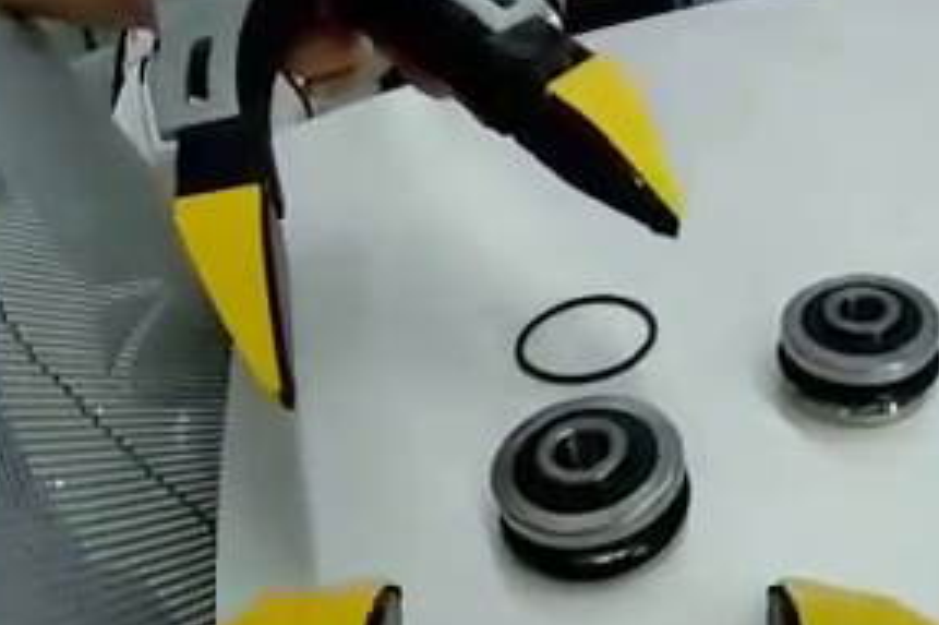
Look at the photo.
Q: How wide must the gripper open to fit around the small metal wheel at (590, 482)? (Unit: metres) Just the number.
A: 0.040
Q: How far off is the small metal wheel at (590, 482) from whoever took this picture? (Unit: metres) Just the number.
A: 0.136
